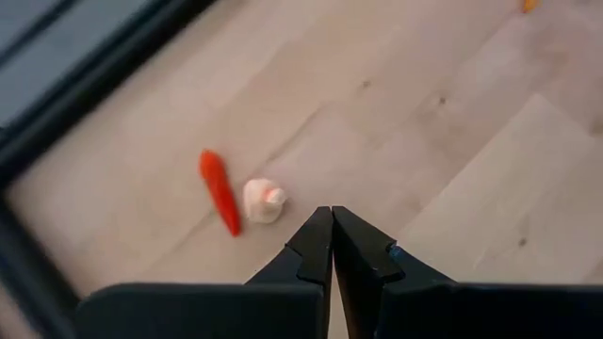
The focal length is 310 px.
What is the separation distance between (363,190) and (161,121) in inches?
5.75

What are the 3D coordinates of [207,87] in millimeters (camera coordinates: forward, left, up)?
(214, 67, 60)

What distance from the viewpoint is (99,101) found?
0.712 ft

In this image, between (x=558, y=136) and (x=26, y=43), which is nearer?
(x=558, y=136)

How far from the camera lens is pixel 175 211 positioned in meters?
0.20

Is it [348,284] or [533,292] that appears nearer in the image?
[533,292]

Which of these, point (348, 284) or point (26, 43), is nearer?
point (348, 284)

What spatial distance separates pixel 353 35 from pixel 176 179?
0.515 feet

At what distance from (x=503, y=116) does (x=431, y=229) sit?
0.09m

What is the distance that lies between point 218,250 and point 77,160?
0.12 meters

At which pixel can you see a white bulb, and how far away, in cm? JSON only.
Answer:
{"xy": [262, 200], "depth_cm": 18.8}

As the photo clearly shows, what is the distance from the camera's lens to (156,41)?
0.22 m

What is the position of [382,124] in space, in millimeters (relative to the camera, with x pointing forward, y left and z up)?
(201, -52, 32)

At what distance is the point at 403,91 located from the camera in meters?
0.20

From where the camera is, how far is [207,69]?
8.51 inches

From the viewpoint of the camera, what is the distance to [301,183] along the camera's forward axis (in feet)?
0.65

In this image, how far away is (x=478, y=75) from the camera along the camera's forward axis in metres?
0.20

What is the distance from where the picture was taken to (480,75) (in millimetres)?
201
